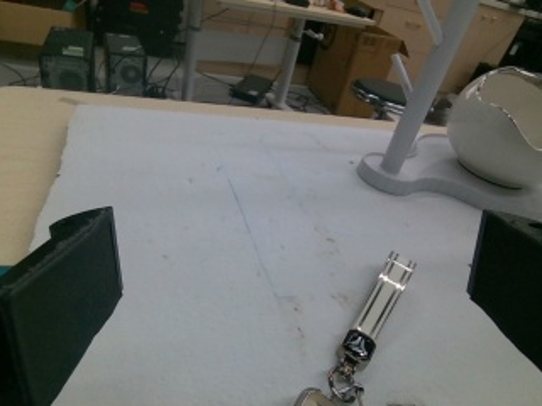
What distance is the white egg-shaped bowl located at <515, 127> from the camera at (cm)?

The range from the camera to the white egg-shaped bowl located at <515, 127> is 34.7 cm.

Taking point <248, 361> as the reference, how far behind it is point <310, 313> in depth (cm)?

Relative to the camera, point <310, 313> is deeper than point <248, 361> by 3.4 cm.

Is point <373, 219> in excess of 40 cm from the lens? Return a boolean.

False

